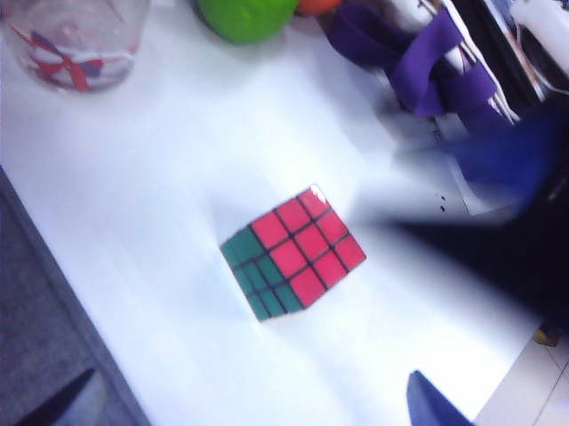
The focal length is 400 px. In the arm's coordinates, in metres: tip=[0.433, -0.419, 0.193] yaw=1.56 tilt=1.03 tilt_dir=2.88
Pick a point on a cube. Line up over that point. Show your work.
Cube: at (293, 253)
Going straight down, the gripper lands at: (162, 400)
Gap right in the picture ≈ 0.051 m
Gap up in the picture ≈ 0.074 m
Picture right, in the arm's axes = (cos(yaw), sin(yaw)) = (cos(1.56), sin(1.56)) = (0.011, 1.000)
Picture up, in the arm's axes = (-sin(yaw), cos(yaw)) = (-1.000, 0.011)
Move = gap right · picture right + gap up · picture up = 0.051 · (0.011, 1.000) + 0.074 · (-1.000, 0.011) = (-0.073, 0.052) m
New position = tip + move = (0.433, -0.419) + (-0.073, 0.052) = (0.360, -0.367) m
Distance to move = √((-0.073)² + 0.052²) = 0.090 m
Lined up before the move (within 0.02 m)? 0.090 ≥ 0.02, so no
